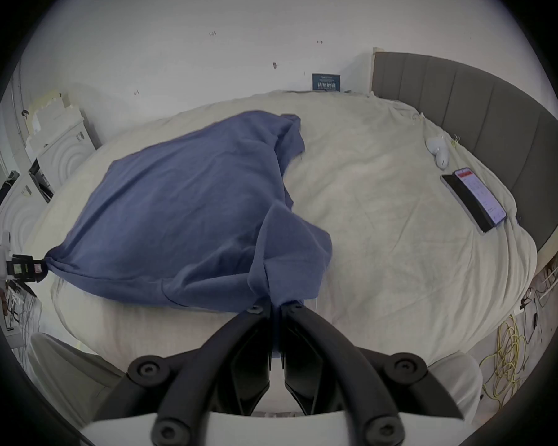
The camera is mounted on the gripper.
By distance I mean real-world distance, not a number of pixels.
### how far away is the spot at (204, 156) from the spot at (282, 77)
~90.6 centimetres.

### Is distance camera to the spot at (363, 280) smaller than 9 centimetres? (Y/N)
N.

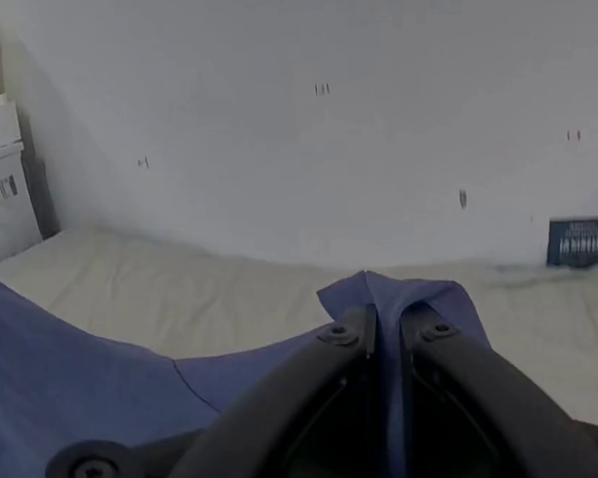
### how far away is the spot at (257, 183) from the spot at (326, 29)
~46.3 centimetres.

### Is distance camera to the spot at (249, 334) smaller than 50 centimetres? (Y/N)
N.

